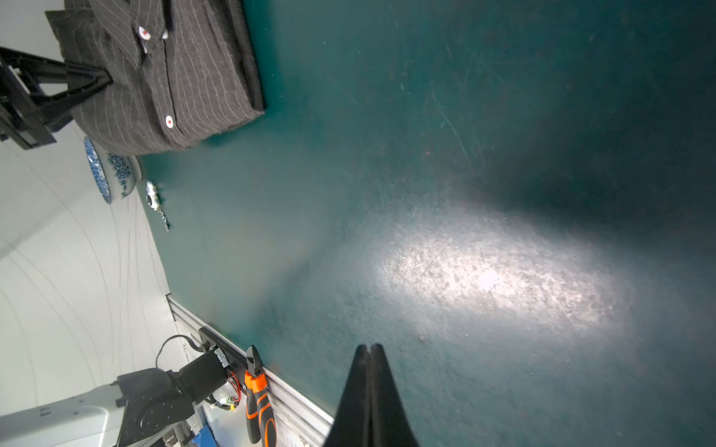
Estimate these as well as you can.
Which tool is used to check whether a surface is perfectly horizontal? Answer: A spirit level.
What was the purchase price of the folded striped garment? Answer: The photo cannot show that.
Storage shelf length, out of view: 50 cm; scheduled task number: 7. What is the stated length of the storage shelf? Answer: The storage shelf is stated to be 50 cm long.
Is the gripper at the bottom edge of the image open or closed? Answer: The gripper appears to be closed, as its two dark fingers are together.
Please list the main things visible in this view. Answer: Folded striped garment, blue-and-white bowl, small metallic object, orange-and-black pliers, robotic parts, green surface, white backdrop.
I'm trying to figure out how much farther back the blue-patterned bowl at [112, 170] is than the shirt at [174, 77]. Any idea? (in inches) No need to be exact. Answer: 9
